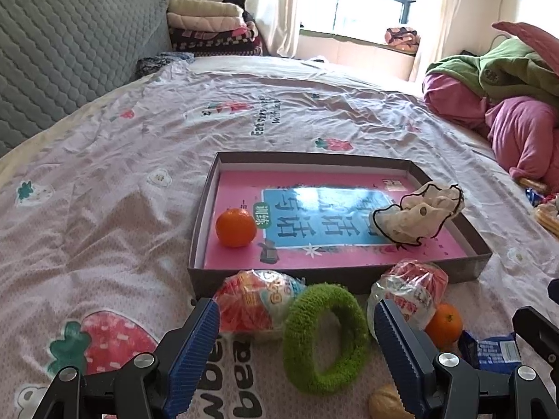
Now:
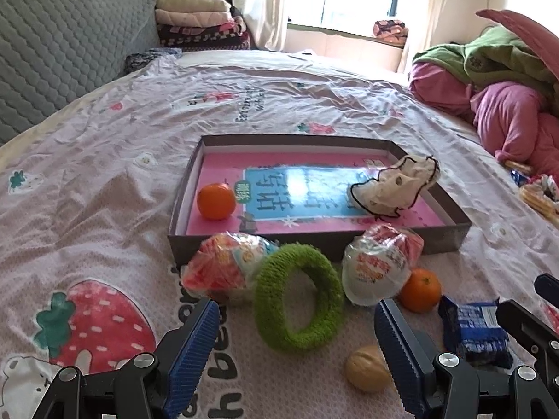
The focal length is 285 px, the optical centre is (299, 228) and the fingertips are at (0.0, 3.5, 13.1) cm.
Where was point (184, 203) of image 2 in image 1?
[202, 228]
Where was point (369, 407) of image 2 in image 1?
out of view
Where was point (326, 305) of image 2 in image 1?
[352, 345]
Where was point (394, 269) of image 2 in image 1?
[421, 309]
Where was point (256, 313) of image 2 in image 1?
[285, 357]
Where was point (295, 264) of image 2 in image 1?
[325, 307]
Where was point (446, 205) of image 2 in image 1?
[469, 236]
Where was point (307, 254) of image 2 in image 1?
[336, 295]
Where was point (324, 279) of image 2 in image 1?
[350, 318]
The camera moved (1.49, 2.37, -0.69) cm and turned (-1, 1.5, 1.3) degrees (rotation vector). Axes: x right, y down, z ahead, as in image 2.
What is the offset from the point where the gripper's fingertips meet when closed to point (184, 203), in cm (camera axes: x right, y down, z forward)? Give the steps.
Match in image 1: (202, 228)
Lens distortion: too large to triangulate
Depth by eye ~ 27.4 cm
Right of the camera ~ -11.8 cm
Down from the camera ~ -2.6 cm
Offset = (right, down, depth) - fingertips = (-11.8, -2.6, 27.4) - (0.0, 3.5, 13.1) = (-11.8, -6.1, 14.3) cm
Between the fingers? no
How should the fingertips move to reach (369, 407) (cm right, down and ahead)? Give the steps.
Match in image 1: out of view, so can't triangulate
Depth by eye ~ 15.5 cm
Right of the camera ~ 4.5 cm
Down from the camera ~ 11.6 cm
Offset = (right, down, depth) - fingertips = (4.5, 11.6, 15.5) - (0.0, 3.5, 13.1) = (4.5, 8.1, 2.4) cm
Between the fingers? no
